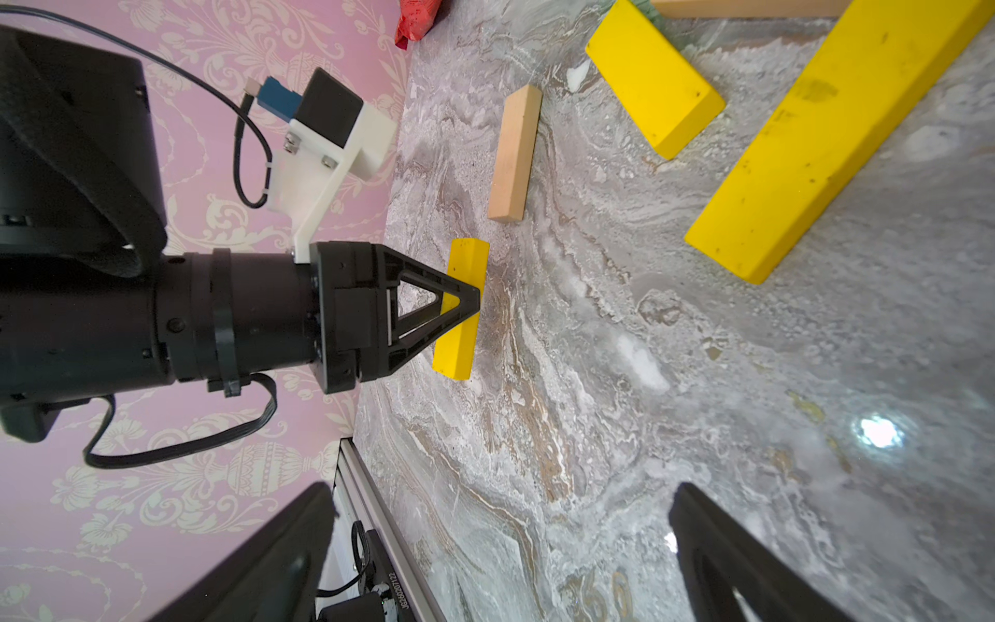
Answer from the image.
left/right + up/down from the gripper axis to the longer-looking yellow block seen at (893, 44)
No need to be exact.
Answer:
Right by 115 mm; up by 106 mm
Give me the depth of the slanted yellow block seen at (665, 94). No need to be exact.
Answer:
162 mm
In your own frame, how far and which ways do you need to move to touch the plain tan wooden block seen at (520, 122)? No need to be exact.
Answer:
Right by 14 mm; up by 85 mm; forward by 218 mm
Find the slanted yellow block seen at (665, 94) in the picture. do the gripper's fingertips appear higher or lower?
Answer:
Lower
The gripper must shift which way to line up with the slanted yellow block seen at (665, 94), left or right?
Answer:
Right
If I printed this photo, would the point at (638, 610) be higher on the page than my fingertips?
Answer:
No
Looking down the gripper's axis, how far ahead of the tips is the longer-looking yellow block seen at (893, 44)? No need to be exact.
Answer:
61 mm
